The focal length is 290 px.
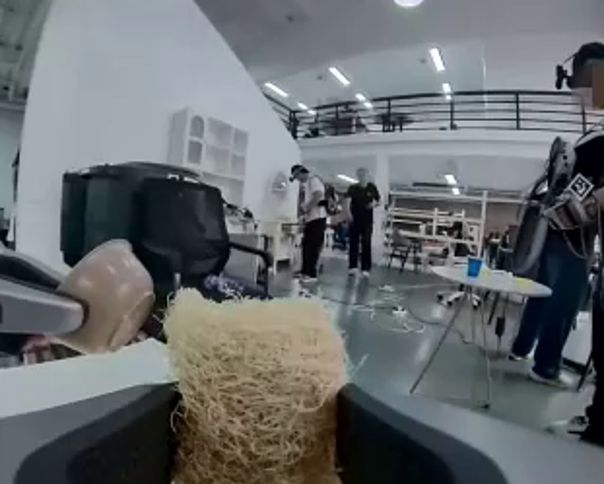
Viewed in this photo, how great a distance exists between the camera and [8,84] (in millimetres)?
2670

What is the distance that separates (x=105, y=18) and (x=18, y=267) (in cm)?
322.1

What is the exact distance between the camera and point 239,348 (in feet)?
0.27

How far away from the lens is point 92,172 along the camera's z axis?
53.75 inches

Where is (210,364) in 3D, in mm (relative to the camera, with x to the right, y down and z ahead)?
(-26, 36, 80)

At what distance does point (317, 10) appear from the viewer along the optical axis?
5.91 m

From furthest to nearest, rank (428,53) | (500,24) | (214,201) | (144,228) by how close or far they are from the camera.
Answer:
(428,53)
(500,24)
(214,201)
(144,228)

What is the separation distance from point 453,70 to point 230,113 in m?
5.72

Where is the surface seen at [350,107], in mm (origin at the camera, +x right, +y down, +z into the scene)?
(1228, -3245, 6825)

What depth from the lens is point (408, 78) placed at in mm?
6816

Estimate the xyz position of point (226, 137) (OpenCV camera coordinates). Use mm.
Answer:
(-914, -1302, 3422)

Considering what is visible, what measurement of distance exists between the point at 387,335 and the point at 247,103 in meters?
3.39

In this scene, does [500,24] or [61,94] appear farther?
[500,24]

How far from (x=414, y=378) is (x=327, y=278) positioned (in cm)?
265.9

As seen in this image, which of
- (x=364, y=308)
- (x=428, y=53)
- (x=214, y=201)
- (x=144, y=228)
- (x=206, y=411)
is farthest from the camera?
(x=428, y=53)

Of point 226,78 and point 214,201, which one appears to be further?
point 226,78

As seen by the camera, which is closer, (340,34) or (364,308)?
(364,308)

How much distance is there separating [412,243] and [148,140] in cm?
512.6

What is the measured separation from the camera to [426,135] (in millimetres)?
5566

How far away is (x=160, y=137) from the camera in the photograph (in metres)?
2.78

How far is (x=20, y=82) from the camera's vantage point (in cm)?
253.6

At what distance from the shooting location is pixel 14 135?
2968mm

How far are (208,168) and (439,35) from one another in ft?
18.96
